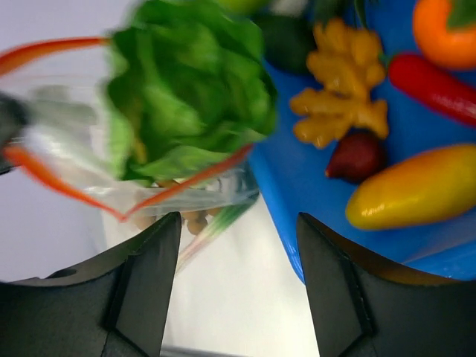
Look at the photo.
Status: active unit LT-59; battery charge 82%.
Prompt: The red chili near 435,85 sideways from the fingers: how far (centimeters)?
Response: right by 16.2 cm

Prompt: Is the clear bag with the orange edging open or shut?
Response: The clear bag is open.

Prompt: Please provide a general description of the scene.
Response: Two dark gripper fingers reach in from the bottom of the view above a white surface. On the right, a blue container or surface holds colorful items resembling vegetables and fruit, including red, yellow, orange and dark green ones. On the left, a clear bag with orange edging has a leafy green item at its opening, and some brownish items are visible through the clear material.

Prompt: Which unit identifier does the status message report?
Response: LT-59

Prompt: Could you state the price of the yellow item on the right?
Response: The photo cannot show its price.

